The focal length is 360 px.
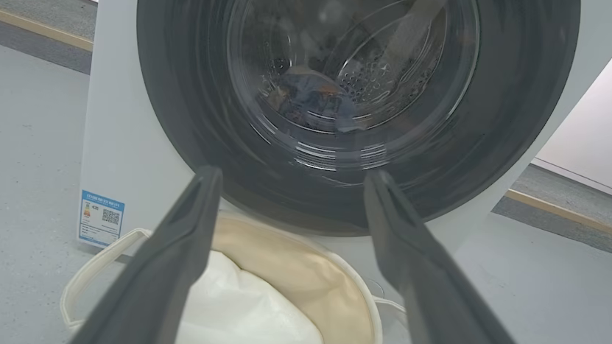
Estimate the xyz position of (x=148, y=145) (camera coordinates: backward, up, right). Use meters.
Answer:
(-0.507, 0.037, -0.221)

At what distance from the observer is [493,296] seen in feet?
3.139

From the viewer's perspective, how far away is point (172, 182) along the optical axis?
540 millimetres

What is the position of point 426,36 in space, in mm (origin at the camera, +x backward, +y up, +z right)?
(-443, 170, 152)

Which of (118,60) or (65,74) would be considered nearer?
(118,60)

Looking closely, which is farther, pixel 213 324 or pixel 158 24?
pixel 213 324

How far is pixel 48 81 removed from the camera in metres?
1.018

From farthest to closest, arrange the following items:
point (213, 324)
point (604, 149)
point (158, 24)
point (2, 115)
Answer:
point (604, 149)
point (2, 115)
point (213, 324)
point (158, 24)

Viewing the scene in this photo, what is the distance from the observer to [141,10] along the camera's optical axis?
0.376 meters

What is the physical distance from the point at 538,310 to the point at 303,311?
2.414 feet

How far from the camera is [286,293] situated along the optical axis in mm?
610

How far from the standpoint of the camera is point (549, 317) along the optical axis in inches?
38.34

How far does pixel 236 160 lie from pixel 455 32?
0.315 m

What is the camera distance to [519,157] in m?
0.449

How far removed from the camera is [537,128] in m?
0.423

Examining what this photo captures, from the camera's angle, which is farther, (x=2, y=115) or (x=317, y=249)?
(x=2, y=115)

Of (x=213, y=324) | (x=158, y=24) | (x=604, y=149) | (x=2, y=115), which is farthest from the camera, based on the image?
(x=604, y=149)

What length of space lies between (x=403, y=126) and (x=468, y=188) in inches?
4.76

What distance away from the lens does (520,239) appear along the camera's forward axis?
1.247 m

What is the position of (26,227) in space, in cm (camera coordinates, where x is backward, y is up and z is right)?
(-64.3, -9.9, -49.7)

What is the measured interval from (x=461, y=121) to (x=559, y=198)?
3.980 feet

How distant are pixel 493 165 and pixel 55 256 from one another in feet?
2.281

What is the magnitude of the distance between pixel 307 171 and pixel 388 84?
0.167 meters
